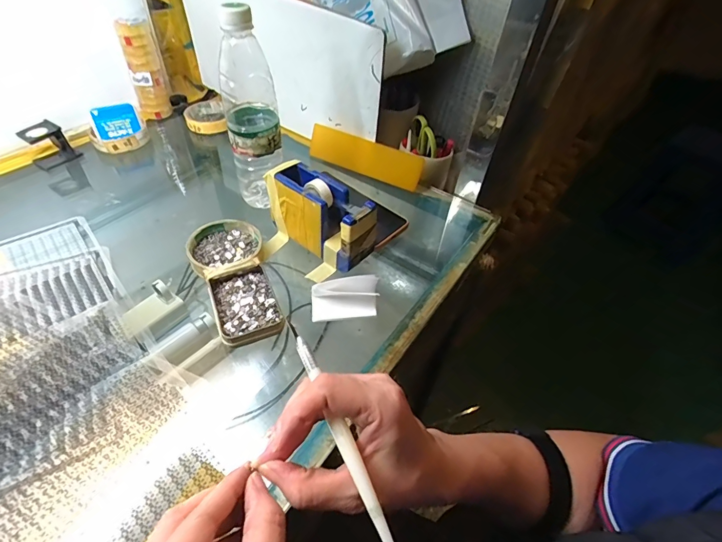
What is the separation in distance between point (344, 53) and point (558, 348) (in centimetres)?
140.8

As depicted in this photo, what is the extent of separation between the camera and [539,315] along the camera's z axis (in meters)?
1.461

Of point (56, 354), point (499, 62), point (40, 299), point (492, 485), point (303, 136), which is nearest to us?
point (492, 485)

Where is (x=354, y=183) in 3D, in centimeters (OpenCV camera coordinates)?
(-1.1, -15.1, 66.6)

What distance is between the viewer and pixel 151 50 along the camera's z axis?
637 millimetres

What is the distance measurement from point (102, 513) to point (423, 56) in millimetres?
596

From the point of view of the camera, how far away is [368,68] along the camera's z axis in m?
0.514

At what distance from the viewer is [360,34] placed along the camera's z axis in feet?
1.609

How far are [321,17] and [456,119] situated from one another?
242 mm

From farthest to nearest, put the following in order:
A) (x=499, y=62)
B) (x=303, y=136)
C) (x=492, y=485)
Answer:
(x=303, y=136) > (x=499, y=62) > (x=492, y=485)

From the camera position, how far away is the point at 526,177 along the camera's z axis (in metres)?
0.603

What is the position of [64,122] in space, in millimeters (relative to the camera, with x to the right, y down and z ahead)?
(-488, -245, 634)

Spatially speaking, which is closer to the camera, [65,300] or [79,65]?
[65,300]

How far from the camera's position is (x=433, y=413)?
116.4 centimetres

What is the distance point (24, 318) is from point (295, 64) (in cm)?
48.4

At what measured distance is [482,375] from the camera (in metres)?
1.468

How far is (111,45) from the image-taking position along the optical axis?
2.037ft

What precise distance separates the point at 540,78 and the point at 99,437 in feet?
1.862

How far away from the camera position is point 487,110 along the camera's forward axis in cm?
48.1

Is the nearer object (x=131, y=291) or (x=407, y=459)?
(x=407, y=459)

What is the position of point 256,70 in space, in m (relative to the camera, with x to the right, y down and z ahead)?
(-0.119, -0.229, 0.440)

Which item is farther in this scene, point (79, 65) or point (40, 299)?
point (79, 65)

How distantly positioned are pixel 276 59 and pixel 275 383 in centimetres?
50.3
